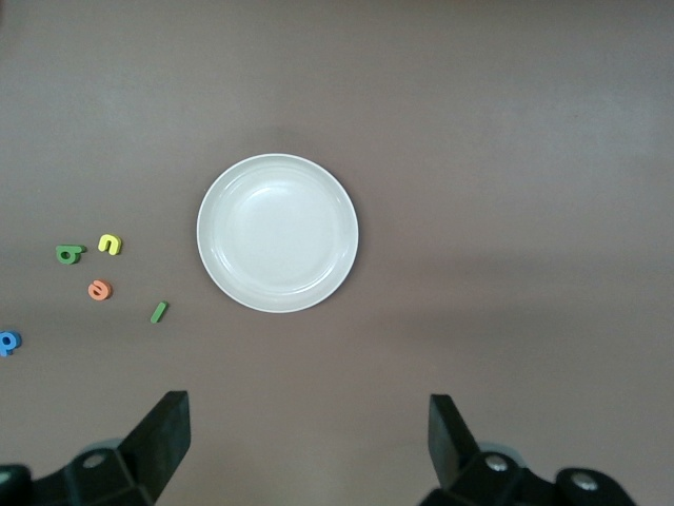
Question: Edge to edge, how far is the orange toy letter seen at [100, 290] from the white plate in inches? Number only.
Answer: 5.2

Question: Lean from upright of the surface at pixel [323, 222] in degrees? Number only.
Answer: 85

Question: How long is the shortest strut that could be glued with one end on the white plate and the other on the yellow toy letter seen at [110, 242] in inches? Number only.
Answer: 4.1

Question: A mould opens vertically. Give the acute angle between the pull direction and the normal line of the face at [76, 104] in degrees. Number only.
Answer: 0

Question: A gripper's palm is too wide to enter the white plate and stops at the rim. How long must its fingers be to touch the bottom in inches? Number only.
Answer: 0.8

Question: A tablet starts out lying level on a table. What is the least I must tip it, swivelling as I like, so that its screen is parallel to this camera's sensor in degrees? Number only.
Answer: 11

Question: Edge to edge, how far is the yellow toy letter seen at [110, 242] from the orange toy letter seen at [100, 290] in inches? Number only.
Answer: 1.5

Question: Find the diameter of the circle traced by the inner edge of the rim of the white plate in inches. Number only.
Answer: 7.4

